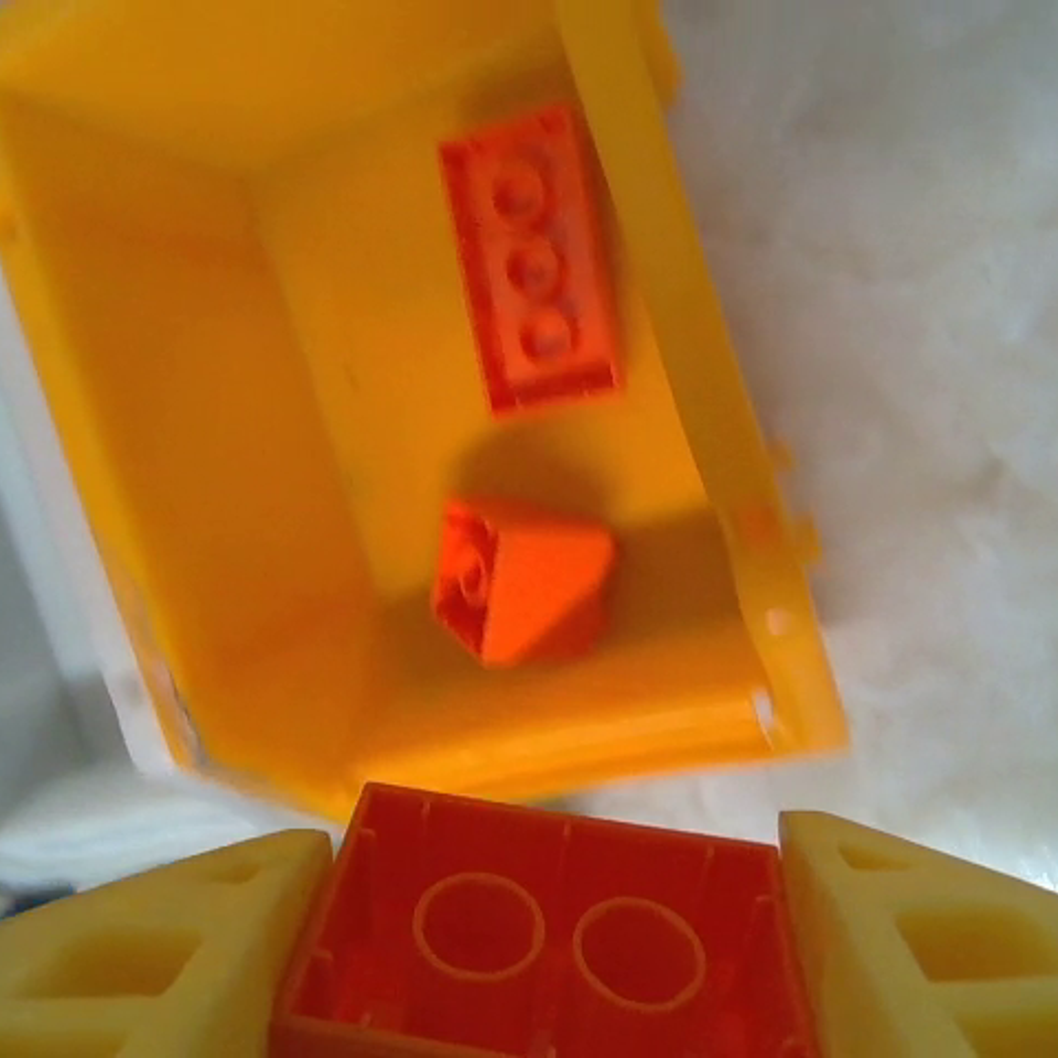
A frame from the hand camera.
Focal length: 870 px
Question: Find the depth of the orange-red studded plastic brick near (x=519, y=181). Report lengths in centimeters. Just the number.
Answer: 18.9

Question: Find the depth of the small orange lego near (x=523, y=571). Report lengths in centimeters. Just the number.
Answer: 19.4

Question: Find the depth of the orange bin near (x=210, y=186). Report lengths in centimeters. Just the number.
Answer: 20.6

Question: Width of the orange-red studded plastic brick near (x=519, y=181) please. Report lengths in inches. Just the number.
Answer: 1.2

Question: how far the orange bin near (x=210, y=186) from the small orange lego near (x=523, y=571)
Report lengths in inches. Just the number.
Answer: 4.7

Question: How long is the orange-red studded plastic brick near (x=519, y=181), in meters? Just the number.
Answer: 0.061

